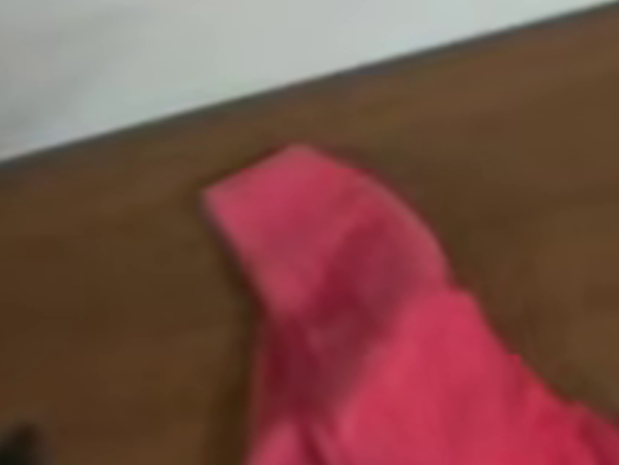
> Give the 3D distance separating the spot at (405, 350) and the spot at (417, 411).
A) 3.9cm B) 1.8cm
B) 1.8cm
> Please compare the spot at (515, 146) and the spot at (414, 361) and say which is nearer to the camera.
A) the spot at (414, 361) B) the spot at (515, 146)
A) the spot at (414, 361)
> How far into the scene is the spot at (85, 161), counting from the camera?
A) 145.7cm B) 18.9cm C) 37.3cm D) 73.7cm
C) 37.3cm
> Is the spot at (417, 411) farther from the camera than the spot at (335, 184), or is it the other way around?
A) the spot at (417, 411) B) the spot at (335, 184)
B) the spot at (335, 184)
